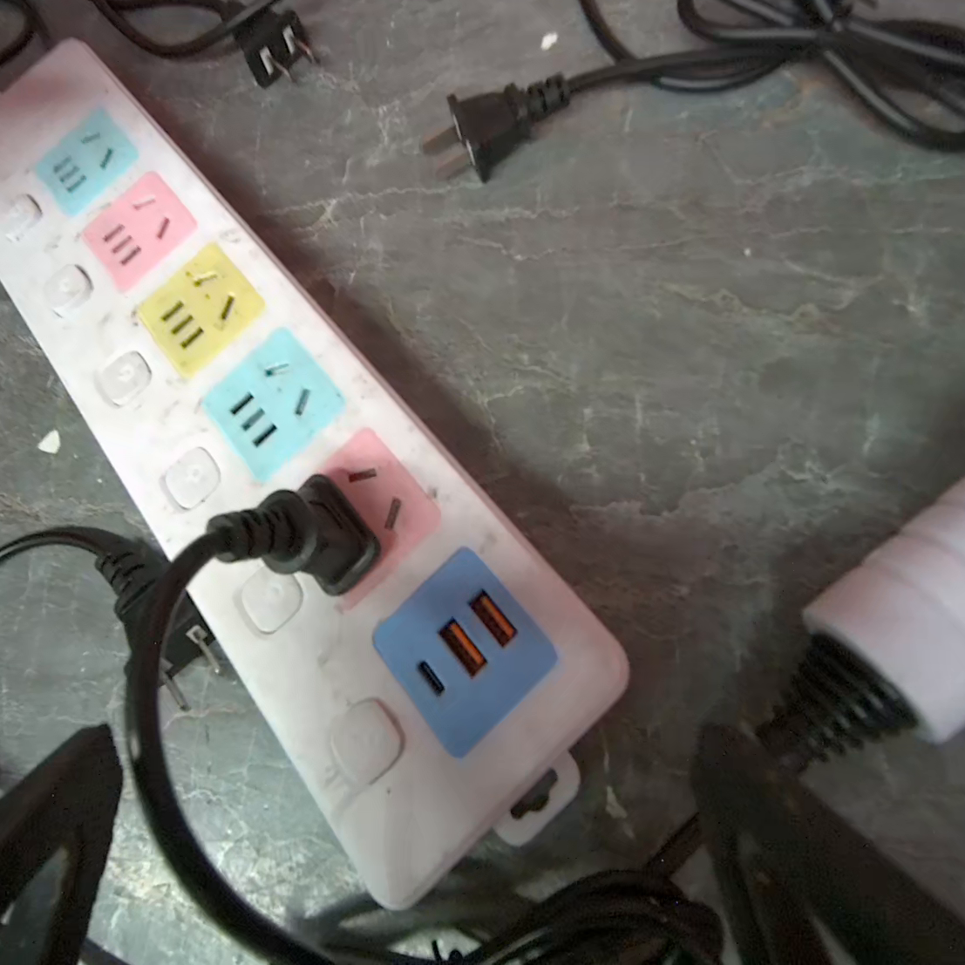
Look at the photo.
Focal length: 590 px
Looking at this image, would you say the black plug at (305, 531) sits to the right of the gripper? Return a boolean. False
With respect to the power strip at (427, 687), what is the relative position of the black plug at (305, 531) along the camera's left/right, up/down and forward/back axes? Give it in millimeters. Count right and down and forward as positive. -29, -38, -9
